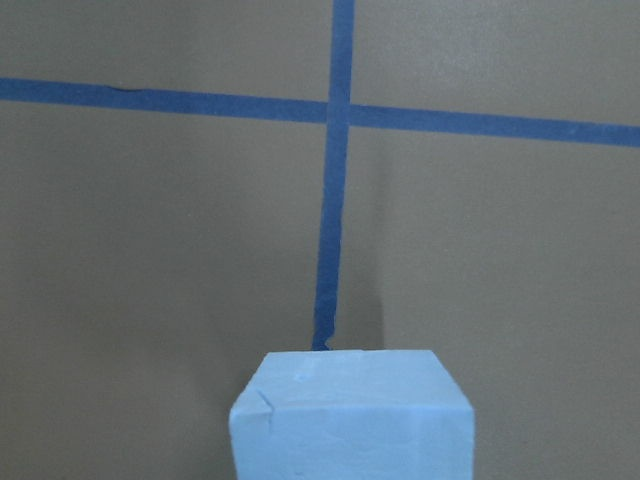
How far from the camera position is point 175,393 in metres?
0.20

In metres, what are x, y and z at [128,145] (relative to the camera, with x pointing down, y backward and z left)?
(-0.043, -0.206, 0.085)

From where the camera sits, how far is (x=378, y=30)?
21.3cm

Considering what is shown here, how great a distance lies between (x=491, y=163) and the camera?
21.4 cm

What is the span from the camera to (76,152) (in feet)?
0.67

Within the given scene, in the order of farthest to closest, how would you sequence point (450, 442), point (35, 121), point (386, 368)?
1. point (35, 121)
2. point (386, 368)
3. point (450, 442)

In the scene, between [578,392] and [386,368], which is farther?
[578,392]

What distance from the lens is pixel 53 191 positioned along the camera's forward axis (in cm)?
20.5

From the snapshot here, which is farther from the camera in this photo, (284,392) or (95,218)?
(95,218)

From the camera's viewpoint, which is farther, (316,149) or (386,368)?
(316,149)

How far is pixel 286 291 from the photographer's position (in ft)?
0.68

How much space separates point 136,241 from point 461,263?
0.481 feet

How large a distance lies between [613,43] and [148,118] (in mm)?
219

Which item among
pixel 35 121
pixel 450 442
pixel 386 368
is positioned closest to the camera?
pixel 450 442

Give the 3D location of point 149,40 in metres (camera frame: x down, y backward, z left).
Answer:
(-0.090, -0.208, 0.076)

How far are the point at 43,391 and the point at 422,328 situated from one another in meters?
0.17

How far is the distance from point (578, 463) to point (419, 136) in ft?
0.55

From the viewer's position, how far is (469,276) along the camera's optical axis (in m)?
0.21

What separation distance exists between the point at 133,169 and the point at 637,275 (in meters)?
0.24

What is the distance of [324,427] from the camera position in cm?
12.2

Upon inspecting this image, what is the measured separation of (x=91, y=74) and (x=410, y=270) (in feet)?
0.55

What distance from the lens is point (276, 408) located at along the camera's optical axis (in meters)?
0.12

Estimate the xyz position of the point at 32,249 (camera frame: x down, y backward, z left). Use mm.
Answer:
(3, -204, 126)
